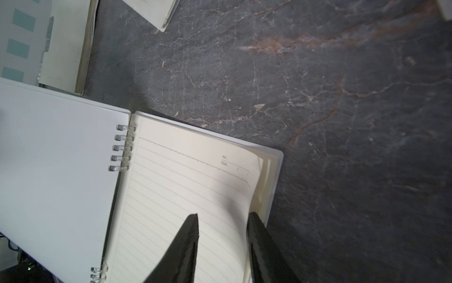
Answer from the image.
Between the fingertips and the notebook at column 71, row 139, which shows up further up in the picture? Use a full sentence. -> In the picture, the notebook at column 71, row 139 appears further up.
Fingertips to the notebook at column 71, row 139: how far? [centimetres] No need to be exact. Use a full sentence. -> The notebook at column 71, row 139 lies roughly 18 cm from the fingertips.
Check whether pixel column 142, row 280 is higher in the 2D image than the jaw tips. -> No.
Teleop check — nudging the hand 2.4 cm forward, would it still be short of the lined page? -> Yes
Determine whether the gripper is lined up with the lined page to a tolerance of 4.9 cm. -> Yes
